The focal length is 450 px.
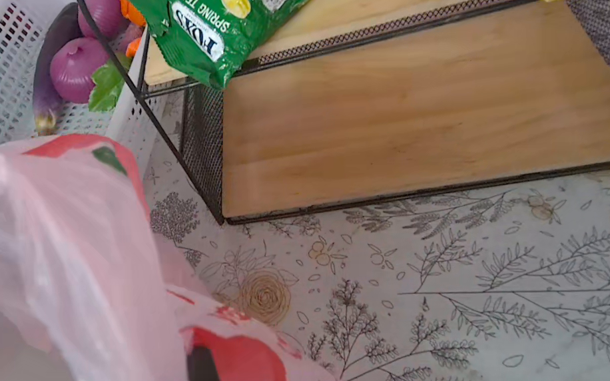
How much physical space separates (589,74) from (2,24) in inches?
22.66

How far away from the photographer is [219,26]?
0.689 feet

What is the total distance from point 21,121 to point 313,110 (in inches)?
14.02

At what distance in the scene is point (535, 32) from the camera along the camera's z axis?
394 mm

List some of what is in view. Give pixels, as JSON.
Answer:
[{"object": "wire rack", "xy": [420, 91]}]

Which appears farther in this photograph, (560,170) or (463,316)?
(560,170)

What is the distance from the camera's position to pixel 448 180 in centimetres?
35.5

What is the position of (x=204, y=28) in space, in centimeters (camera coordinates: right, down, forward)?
(-5.0, -7.6, 21.3)

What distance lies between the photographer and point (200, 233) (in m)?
0.383

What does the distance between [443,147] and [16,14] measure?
19.74 inches

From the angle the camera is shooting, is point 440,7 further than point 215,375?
Yes

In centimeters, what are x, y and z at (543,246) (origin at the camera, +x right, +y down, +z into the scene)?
(14.2, 2.9, 33.8)

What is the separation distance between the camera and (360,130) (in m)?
0.384

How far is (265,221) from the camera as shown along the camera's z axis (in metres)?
0.377

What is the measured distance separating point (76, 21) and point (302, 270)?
1.332ft

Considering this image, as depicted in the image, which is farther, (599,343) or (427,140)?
(427,140)

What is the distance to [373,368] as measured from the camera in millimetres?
320

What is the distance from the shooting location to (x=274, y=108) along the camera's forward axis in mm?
412
